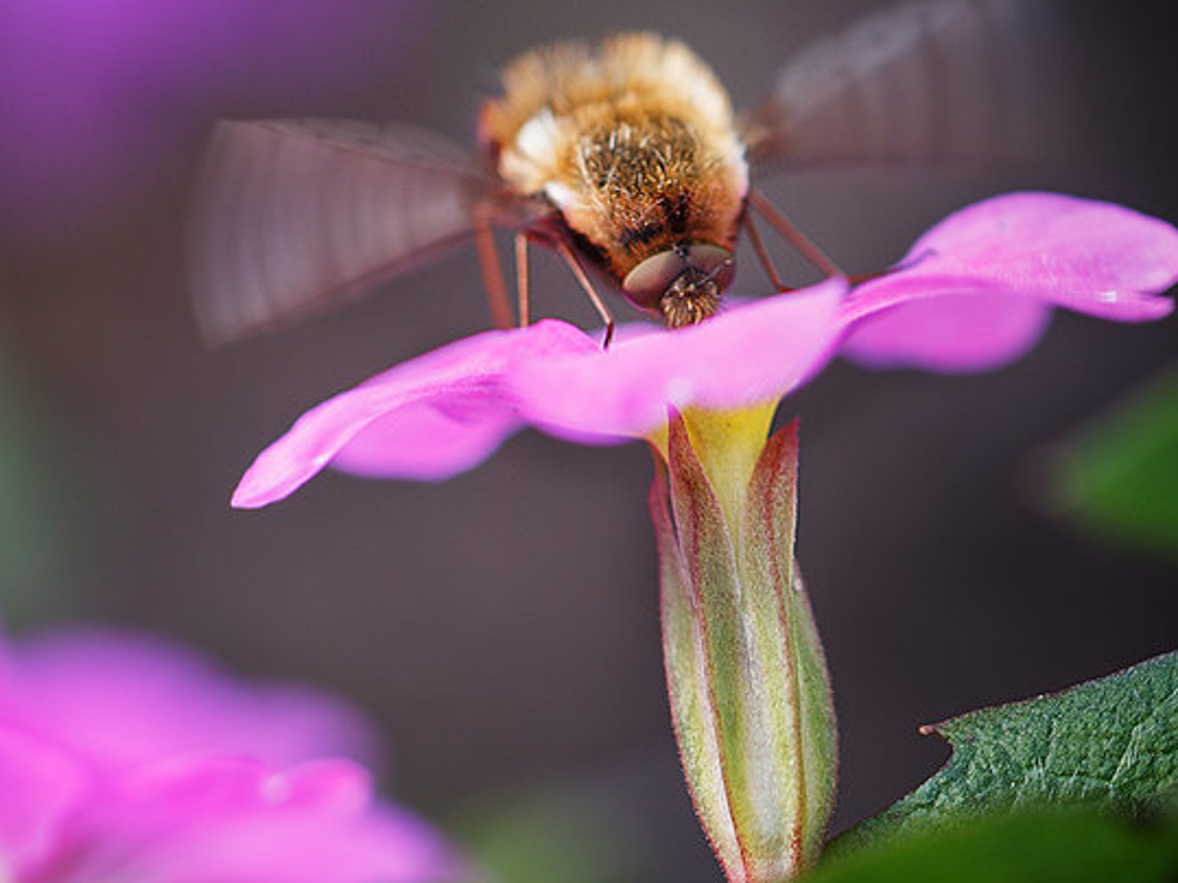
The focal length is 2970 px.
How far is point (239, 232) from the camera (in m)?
0.095
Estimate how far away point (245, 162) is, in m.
0.096
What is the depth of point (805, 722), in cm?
7.6
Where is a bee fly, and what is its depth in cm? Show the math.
Pixel: (613, 160)
Opposite edges: (197, 252), (1050, 53)
Size in the image = sqrt((1050 - 197)^2 + (252 - 53)^2) = 876 px
Real size: about 2.9 cm
Distance from the camera = focal length * real size / size in the image = 2970 * 2.9 / 876 = 9.8 cm
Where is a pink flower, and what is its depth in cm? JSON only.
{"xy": [741, 344], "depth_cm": 7.3}
